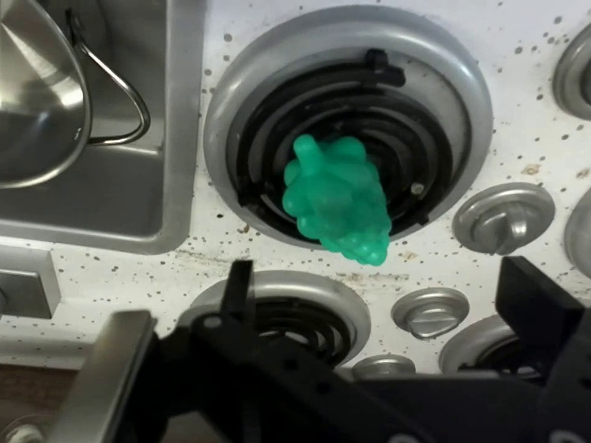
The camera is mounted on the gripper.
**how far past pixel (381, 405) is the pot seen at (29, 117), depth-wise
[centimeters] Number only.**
18.8

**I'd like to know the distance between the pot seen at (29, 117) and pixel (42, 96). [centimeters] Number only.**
1.5

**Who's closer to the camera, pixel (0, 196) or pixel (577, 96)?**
pixel (577, 96)

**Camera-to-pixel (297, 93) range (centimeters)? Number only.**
18.1

